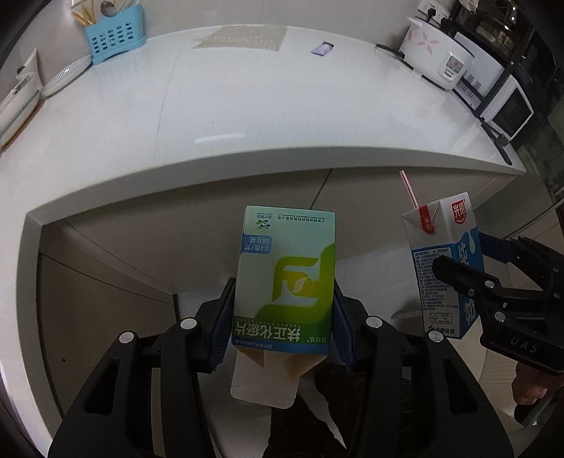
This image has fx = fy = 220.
**What's the distance between the purple sachet at pixel (323, 48) and point (390, 223)?
A) 21 in B) 34 in**
A

**Tell me how far into the scene point (227, 100) sits, measured from the camera.
A) 4 in B) 1 in C) 2 in D) 8 in**
D

**which of the purple sachet at pixel (323, 48) and the white tabletop at pixel (282, 105) does the camera see from farther away
A) the purple sachet B) the white tabletop**
A

